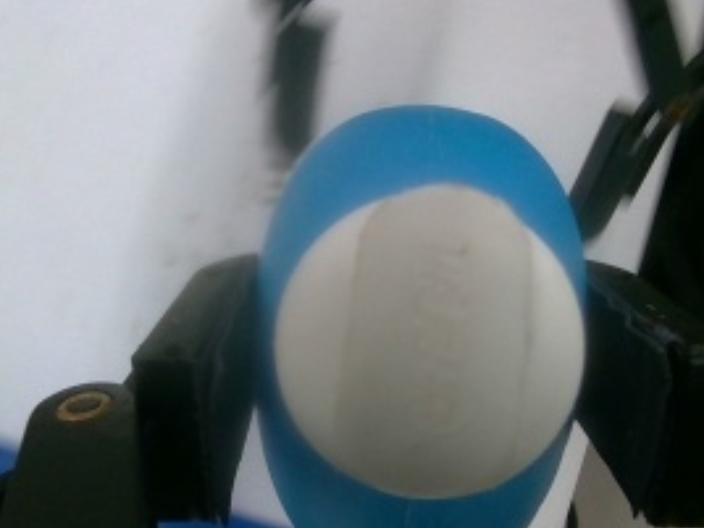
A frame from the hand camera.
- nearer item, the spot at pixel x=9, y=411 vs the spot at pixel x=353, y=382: spot at pixel x=353, y=382
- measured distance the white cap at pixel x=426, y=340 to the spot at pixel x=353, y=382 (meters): 0.011
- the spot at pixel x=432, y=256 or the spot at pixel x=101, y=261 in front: spot at pixel x=432, y=256
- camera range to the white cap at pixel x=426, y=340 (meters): 0.074
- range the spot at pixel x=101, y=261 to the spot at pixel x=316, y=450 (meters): 0.339
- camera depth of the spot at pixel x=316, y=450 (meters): 0.080
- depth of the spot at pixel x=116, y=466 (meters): 0.061
